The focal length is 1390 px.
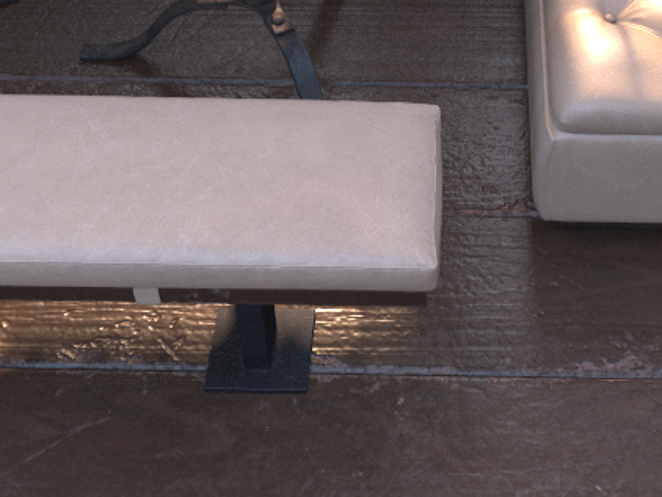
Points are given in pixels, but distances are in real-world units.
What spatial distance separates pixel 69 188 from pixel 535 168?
0.74 metres

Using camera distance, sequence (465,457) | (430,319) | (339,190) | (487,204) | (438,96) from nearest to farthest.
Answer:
(339,190) → (465,457) → (430,319) → (487,204) → (438,96)

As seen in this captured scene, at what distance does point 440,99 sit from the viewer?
2.51 metres

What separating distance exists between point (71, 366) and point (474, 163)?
0.74 m

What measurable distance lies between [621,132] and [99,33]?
1.10 m

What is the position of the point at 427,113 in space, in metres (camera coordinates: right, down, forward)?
(0.13, -0.19, 1.94)

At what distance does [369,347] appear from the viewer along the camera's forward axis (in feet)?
7.05

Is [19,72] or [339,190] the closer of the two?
[339,190]

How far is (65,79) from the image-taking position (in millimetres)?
2605

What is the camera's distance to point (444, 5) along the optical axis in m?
2.69

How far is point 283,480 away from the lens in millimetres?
2007

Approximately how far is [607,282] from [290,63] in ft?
2.22

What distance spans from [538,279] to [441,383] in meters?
0.25

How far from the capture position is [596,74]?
2.07m

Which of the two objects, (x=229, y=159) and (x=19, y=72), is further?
(x=19, y=72)

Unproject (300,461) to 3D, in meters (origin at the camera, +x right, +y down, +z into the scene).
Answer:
(-0.04, 0.29, 2.03)

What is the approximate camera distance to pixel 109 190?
6.04 feet

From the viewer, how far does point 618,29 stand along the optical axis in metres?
2.14

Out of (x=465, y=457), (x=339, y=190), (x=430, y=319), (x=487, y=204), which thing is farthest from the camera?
(x=487, y=204)

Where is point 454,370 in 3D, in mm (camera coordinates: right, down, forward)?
(185, 181, 2113)

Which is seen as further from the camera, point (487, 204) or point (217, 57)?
point (217, 57)

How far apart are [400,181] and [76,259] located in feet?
1.38

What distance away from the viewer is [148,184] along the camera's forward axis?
184cm
